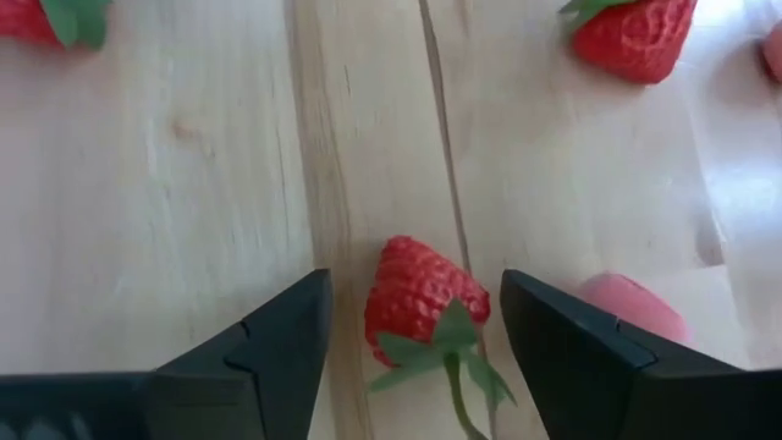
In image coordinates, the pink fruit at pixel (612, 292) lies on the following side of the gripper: right.
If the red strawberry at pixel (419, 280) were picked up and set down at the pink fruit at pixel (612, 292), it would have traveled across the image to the right.
